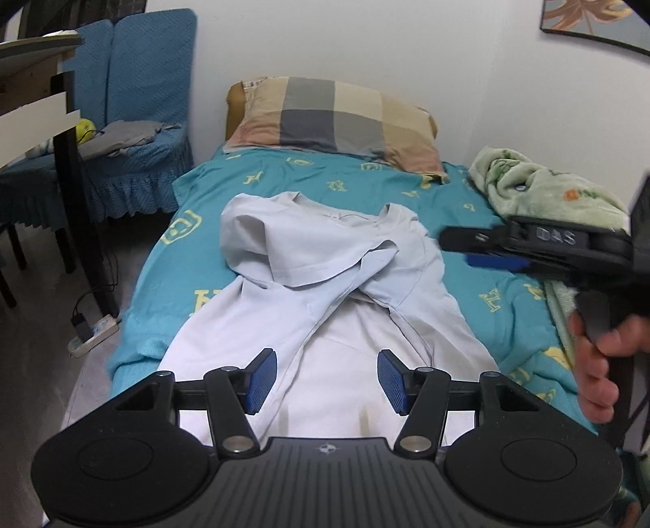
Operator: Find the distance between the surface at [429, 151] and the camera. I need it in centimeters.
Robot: 93.8 centimeters
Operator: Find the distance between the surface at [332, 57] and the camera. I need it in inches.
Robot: 37.3 inches
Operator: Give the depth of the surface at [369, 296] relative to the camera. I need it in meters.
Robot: 0.342 meters
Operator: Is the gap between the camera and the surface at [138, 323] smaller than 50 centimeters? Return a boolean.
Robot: true
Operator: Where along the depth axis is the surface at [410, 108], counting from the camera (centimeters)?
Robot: 99.5 centimeters
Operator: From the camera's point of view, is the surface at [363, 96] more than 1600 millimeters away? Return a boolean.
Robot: false
